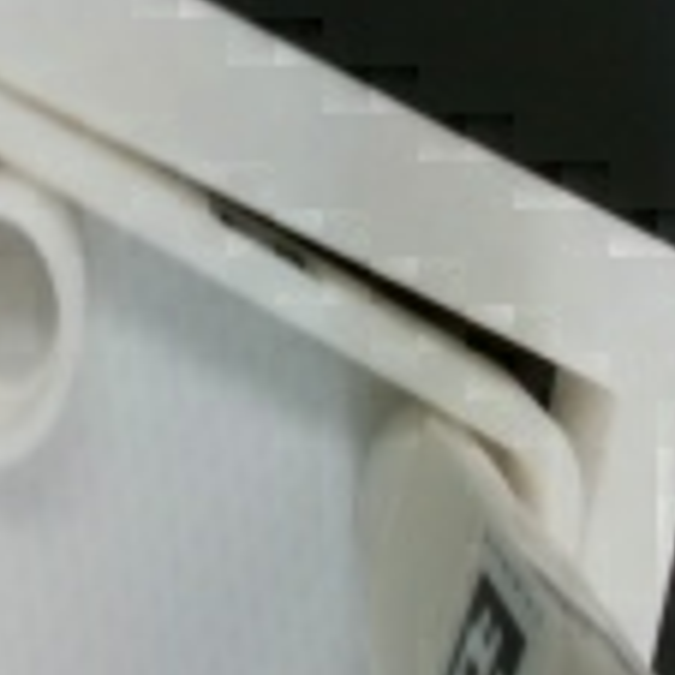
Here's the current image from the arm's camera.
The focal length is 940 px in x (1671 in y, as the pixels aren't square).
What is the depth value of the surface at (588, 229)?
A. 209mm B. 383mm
A.
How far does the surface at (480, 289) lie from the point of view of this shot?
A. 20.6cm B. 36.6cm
A.
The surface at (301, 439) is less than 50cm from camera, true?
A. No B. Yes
B.
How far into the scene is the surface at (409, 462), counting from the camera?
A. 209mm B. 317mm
A.
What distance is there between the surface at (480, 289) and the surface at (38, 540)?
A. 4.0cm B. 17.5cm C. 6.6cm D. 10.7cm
D.
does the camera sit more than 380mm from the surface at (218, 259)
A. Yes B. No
B.
